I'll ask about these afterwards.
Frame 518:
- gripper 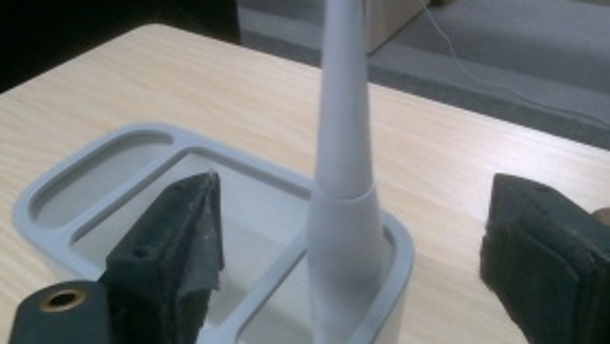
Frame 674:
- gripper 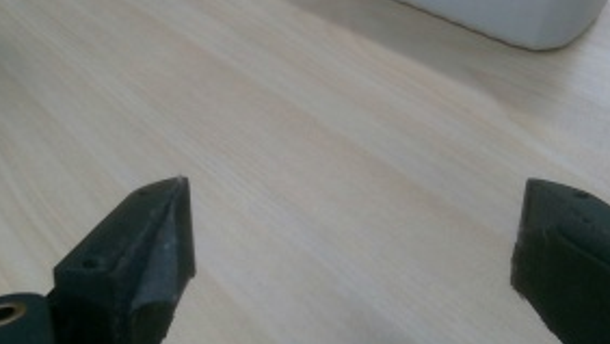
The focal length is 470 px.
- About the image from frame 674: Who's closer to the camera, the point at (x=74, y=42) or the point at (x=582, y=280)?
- The point at (x=582, y=280).
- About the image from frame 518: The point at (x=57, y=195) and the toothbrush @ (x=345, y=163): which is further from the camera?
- The point at (x=57, y=195).
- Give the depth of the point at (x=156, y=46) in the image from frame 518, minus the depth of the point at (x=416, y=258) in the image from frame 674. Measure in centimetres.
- 36.4 cm.
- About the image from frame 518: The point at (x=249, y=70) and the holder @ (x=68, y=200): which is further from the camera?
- The point at (x=249, y=70).
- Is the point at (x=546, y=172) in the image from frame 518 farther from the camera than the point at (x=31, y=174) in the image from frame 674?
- Yes.
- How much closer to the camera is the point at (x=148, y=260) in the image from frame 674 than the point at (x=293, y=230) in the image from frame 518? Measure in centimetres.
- 12.8 cm.
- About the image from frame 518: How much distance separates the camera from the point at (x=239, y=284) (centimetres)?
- 25.5 cm.
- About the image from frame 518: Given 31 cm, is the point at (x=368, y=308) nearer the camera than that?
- Yes.
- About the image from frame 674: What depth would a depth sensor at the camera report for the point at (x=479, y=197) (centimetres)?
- 17.9 cm.
